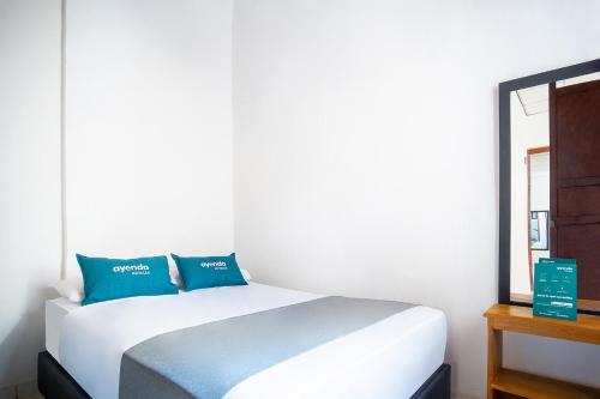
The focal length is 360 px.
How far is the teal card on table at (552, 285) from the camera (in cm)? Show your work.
Edges: (555, 258), (556, 319)
True size ≈ 29.6 cm
Apparent size = √((556 − 555)² + (319 − 258)²) = 61 px
Depth = focal length × true size ÷ apparent size = 360 × 29.6 ÷ 61 = 174.7 cm
